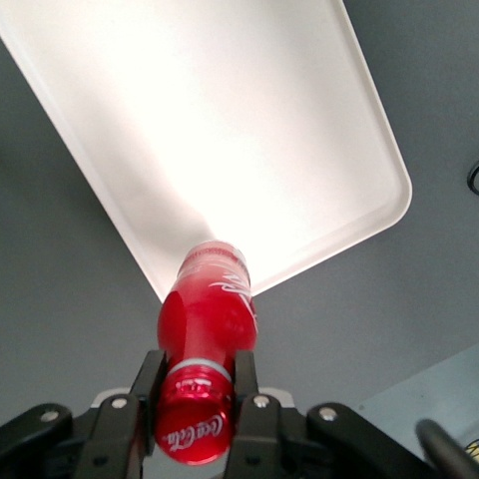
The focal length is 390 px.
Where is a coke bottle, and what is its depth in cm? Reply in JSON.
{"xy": [205, 319], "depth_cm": 16.0}
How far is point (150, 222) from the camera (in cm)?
36.2
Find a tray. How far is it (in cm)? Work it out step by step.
Pixel: (195, 120)
Edges: (80, 167), (352, 27)
Apparent size = √((352 - 80)² + (167 - 27)²) = 306 px
Actual size ≈ 26.9 cm
Depth = focal length × actual size / apparent size = 390 × 26.9 / 306 = 34.3 cm
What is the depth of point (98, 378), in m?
0.40
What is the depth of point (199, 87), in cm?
33.6
